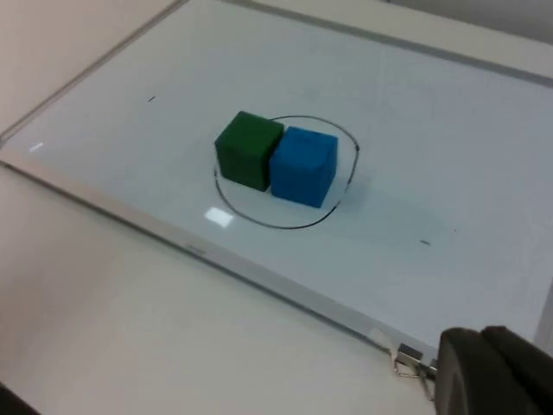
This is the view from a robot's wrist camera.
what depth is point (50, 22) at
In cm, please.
76.0
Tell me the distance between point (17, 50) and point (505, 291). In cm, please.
67.3
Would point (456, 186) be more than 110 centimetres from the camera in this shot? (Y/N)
N
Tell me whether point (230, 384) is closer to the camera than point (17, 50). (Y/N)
Y
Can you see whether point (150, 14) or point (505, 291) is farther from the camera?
point (150, 14)
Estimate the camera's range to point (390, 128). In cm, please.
56.0
